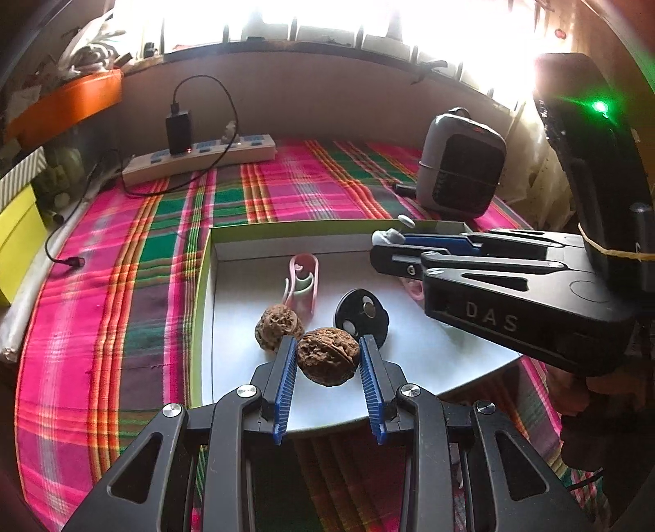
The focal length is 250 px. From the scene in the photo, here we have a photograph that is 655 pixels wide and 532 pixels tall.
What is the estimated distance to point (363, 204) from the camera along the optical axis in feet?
0.953

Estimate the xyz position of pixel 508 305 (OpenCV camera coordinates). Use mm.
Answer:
(55, 8, 62)

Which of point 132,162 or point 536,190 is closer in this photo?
point 132,162

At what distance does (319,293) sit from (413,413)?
0.127 meters

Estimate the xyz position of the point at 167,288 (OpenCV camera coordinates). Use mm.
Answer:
(-128, 8, 173)

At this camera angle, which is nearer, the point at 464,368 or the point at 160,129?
the point at 464,368

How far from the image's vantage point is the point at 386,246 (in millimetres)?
147

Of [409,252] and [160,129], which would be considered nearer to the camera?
[409,252]

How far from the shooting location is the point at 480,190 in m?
0.270

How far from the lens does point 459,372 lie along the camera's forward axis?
15.3cm

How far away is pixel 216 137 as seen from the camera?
422 millimetres

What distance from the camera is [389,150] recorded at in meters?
0.480

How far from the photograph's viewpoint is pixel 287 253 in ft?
0.676

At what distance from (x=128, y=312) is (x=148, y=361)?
0.051 metres

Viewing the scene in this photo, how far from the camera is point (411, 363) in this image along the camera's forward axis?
0.513 ft

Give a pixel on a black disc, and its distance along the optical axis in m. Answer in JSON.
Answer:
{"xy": [362, 314], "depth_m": 0.150}

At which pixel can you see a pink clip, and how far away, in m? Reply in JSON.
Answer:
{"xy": [303, 278], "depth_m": 0.178}

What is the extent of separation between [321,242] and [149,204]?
9.21 inches

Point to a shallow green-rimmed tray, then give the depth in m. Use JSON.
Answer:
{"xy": [204, 287], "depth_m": 0.147}

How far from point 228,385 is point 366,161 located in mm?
405
